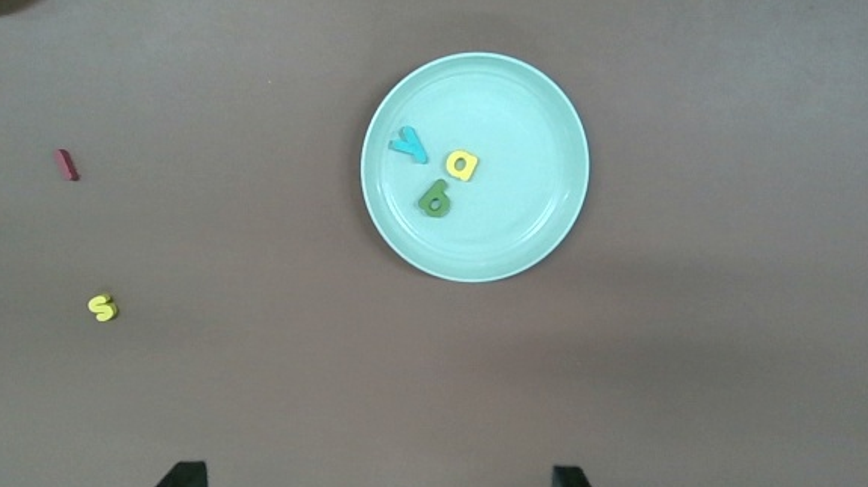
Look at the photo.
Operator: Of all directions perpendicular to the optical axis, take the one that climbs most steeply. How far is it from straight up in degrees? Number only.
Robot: 77
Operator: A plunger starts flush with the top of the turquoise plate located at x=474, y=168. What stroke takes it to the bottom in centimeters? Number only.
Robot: 2.1
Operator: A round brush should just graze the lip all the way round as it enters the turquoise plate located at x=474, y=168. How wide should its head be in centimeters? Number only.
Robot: 18.7
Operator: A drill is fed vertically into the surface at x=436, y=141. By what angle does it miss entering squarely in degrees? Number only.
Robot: 2
